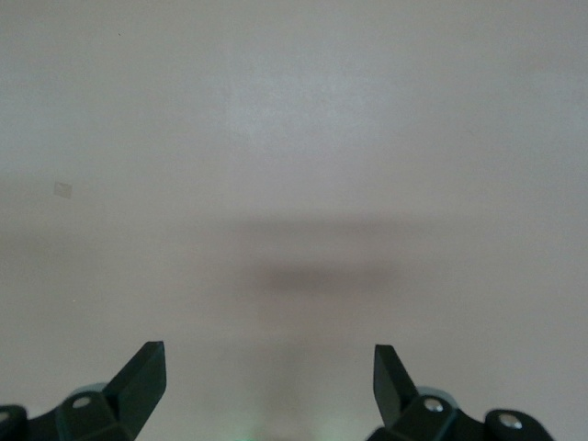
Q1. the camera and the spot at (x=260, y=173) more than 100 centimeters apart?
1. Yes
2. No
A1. 2. No

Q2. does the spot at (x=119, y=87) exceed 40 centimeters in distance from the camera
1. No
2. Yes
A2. 2. Yes

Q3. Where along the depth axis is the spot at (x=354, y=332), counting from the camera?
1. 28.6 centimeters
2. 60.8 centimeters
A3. 2. 60.8 centimeters

